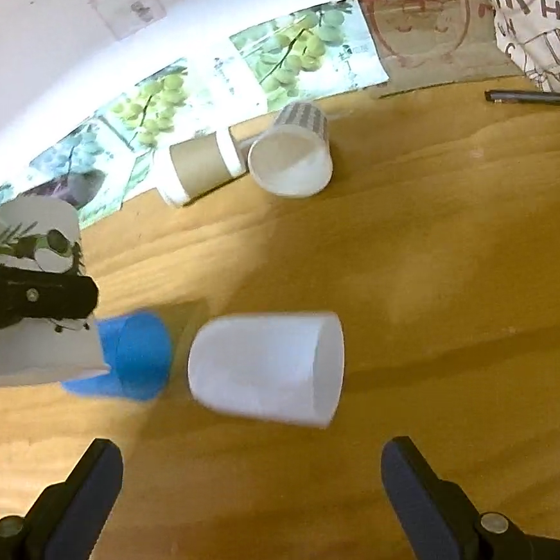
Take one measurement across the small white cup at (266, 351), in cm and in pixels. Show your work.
True size: about 6.3 cm
Endpoints: (266, 315), (266, 419)
Size in the image = 419 - 315 = 104 px
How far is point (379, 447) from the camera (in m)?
0.23
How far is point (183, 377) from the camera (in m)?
0.31
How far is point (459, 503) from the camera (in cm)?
7.8
